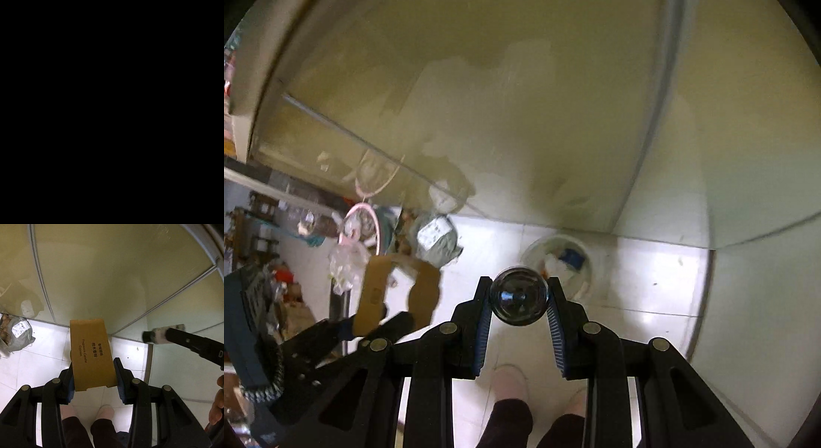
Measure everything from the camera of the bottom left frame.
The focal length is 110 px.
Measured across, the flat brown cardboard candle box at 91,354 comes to 38 millimeters.
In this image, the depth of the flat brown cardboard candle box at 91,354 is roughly 103 millimeters.
